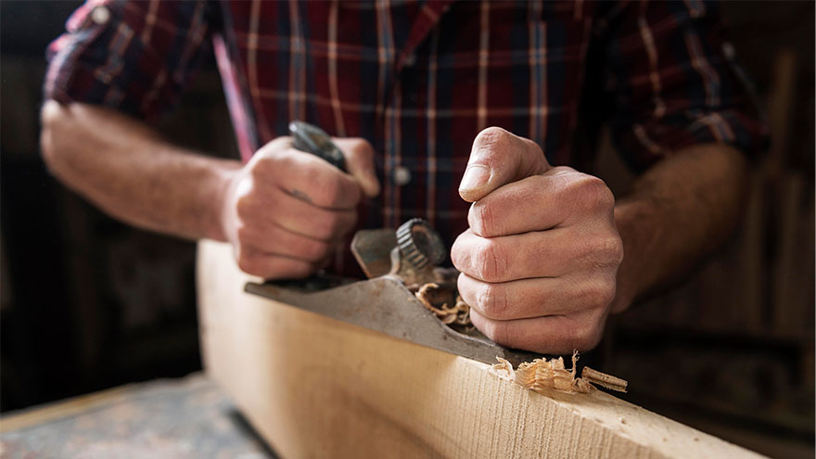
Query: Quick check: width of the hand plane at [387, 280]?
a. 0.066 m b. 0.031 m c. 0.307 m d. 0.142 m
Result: a. 0.066 m
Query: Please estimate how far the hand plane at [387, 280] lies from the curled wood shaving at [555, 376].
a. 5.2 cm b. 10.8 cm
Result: b. 10.8 cm
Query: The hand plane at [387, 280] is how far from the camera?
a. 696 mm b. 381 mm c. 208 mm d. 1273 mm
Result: b. 381 mm
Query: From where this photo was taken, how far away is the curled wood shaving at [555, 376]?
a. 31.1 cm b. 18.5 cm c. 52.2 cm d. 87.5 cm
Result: a. 31.1 cm
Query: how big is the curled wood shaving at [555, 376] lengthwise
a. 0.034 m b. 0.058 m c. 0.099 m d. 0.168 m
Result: b. 0.058 m
